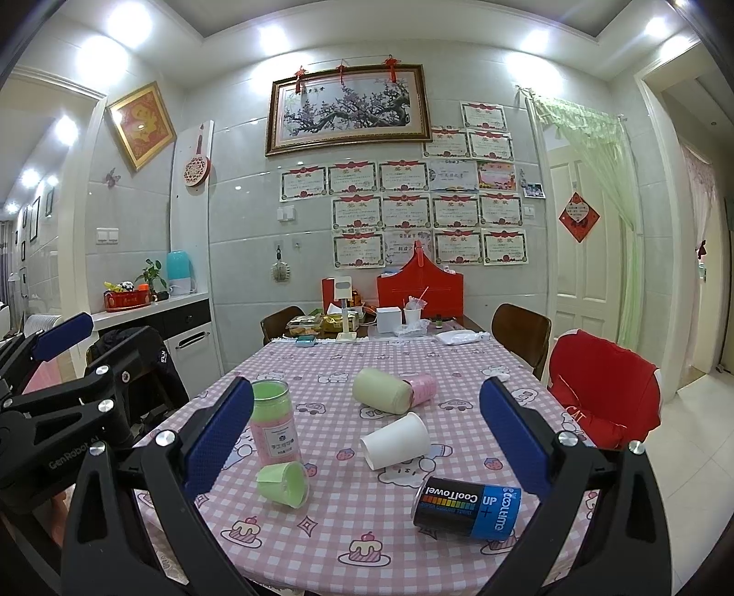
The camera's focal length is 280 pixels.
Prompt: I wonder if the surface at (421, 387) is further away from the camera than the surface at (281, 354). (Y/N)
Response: N

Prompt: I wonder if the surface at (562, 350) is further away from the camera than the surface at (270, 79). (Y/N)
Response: N

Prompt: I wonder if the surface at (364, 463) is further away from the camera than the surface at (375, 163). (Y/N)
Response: N

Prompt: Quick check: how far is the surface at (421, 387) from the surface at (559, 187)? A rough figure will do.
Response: 2380 mm

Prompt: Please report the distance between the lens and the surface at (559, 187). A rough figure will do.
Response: 1898 mm

